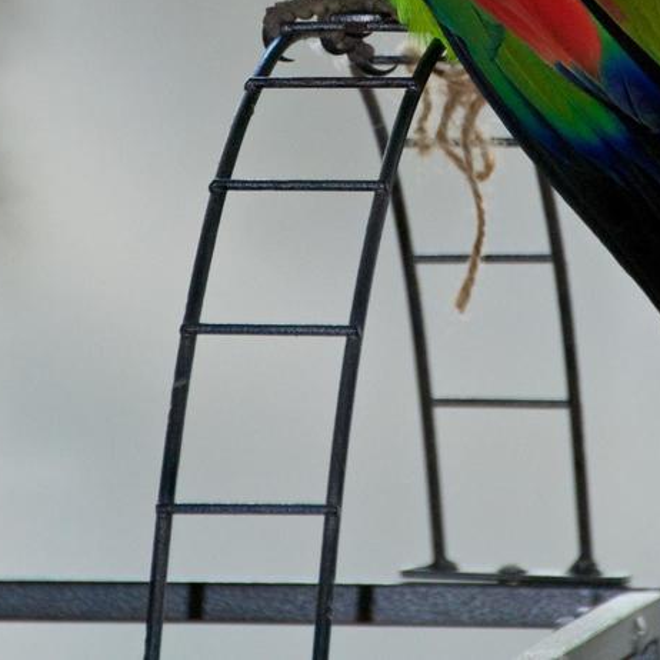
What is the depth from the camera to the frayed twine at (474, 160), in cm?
248.5
